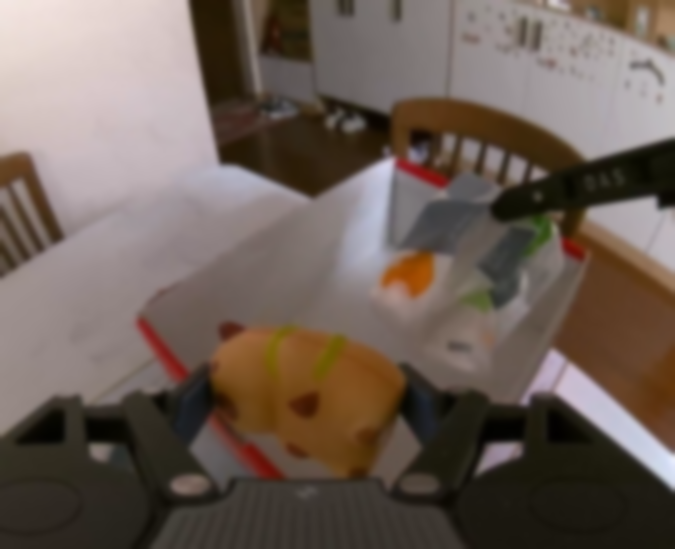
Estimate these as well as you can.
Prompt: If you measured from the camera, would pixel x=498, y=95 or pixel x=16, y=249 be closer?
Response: Pixel x=16, y=249

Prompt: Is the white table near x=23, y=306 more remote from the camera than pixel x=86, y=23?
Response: No

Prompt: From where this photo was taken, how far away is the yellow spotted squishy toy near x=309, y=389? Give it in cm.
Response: 11.8 cm

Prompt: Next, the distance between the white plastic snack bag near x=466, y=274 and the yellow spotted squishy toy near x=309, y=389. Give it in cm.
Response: 12.0 cm

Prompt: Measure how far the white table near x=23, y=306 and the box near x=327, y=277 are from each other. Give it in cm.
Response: 39.3 cm

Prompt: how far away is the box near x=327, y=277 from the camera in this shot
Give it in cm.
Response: 38.4 cm

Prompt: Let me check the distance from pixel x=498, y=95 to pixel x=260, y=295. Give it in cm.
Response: 177.0 cm

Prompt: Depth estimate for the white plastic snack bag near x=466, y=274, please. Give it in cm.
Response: 20.2 cm

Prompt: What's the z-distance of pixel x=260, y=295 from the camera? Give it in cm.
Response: 32.2 cm

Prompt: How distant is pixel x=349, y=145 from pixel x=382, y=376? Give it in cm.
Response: 233.9 cm

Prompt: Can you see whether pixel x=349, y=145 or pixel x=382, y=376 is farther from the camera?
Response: Pixel x=349, y=145

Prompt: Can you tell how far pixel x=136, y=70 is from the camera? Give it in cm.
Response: 93.5 cm

